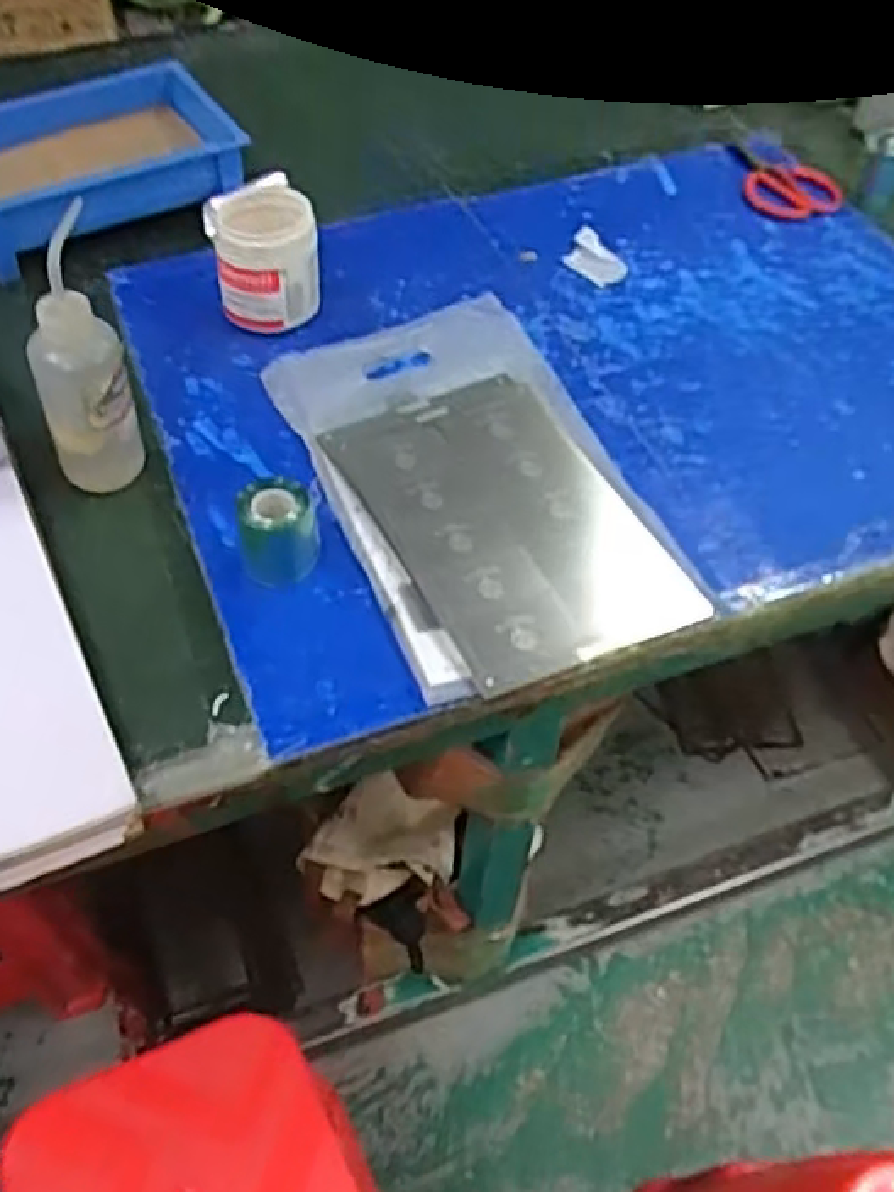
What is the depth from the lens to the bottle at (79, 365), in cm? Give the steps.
Opposite edges: (58, 222), (131, 485)
Actual size across the line of sight: about 22.5 cm
Apparent size = sqrt((131 - 58)^2 + (485 - 222)^2) = 273 px
Focal length: about 1040 px
Depth = focal length * actual size / apparent size = 1040 * 22.5 / 273 = 85.7 cm
